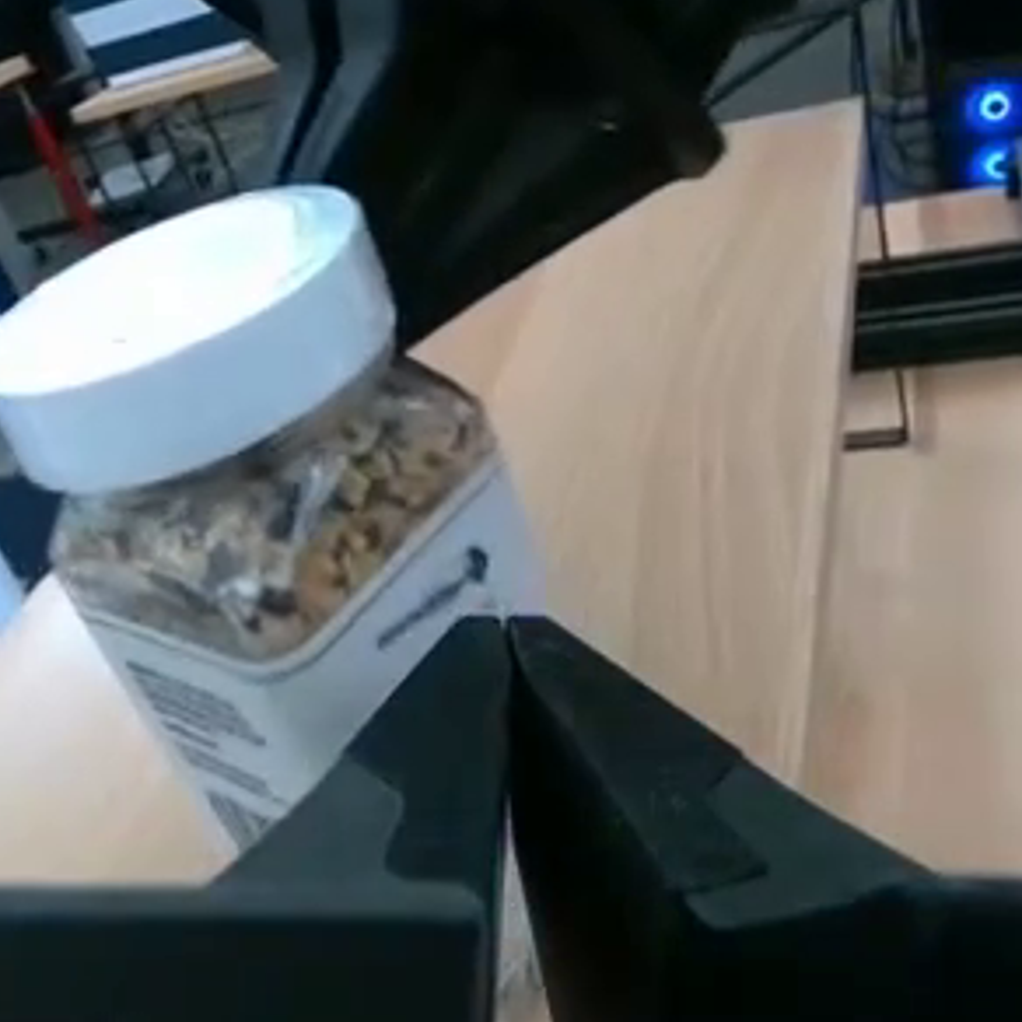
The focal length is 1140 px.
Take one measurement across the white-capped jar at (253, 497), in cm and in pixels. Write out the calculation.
Physical size ≈ 5.1 cm
Opposite edges: (78, 605), (445, 381)
Size in the image = √((445 − 78)² + (605 − 381)²) = 430 px
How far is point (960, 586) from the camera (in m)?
0.395
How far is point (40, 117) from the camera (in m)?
3.856
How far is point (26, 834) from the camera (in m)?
0.218
